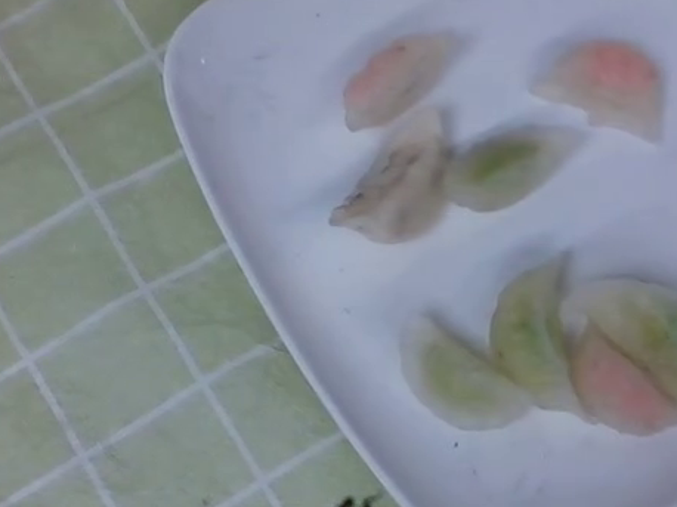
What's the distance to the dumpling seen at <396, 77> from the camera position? 48.1 centimetres.
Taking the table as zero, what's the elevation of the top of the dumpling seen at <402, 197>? 2.7 centimetres.
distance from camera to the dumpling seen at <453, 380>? 44.5 centimetres.
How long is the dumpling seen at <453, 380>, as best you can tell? 4.4 centimetres.
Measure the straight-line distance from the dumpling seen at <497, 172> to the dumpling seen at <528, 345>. 6.4 centimetres.
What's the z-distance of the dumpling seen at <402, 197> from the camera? 45.2 centimetres.
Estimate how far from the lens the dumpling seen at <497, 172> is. 46.8 centimetres.
